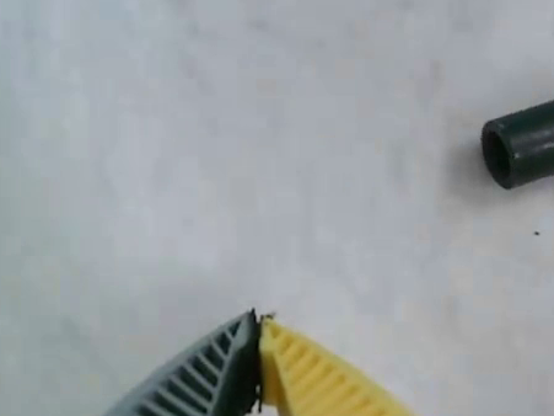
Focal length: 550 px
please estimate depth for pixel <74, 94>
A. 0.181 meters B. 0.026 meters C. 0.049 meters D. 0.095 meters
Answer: A
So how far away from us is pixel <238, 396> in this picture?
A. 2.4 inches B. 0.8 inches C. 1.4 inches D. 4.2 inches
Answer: D
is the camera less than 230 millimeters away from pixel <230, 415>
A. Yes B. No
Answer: A
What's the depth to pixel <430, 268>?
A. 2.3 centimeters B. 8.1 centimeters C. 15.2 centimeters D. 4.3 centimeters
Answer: C
